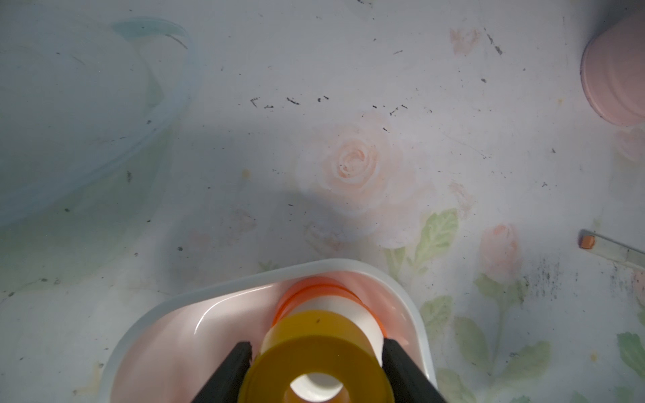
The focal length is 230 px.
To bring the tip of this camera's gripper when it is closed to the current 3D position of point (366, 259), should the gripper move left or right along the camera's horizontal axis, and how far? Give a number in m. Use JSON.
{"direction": "right", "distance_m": 0.041}

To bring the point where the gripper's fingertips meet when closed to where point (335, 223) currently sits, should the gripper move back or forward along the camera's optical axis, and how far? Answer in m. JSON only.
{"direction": "forward", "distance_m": 0.086}

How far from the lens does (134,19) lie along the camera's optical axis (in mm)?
169

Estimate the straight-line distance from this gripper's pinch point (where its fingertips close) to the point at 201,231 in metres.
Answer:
0.120

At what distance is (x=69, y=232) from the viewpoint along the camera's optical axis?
159 millimetres

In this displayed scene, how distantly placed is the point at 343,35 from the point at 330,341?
0.213m

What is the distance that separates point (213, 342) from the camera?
16.4 centimetres

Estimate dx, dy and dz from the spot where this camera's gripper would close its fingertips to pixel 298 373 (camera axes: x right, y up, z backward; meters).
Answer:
(-0.006, 0.002, 0.021)

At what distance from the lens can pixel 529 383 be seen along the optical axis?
19.7 centimetres

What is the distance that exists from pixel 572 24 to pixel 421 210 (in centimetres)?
22.7

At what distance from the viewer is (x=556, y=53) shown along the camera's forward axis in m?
0.211

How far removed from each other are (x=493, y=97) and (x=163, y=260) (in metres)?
0.303

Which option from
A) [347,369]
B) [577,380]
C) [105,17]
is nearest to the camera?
[347,369]

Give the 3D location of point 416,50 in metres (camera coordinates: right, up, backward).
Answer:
(0.088, 0.134, -0.195)

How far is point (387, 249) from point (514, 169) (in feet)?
0.453

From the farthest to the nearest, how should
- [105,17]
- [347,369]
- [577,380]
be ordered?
1. [577,380]
2. [105,17]
3. [347,369]

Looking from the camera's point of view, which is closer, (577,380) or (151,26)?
(151,26)

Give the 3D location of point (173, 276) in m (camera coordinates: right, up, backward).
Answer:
(-0.104, -0.042, -0.167)

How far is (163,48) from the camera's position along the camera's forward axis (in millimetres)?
170

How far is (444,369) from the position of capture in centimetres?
18.8

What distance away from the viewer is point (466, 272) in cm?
19.3

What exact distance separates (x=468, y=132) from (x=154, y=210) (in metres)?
0.264

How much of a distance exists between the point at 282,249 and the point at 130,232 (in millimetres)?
110

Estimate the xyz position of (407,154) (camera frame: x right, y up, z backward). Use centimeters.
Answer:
(7.8, 4.8, -19.1)

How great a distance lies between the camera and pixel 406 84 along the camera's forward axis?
0.193 m

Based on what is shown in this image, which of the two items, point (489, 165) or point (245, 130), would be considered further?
point (489, 165)
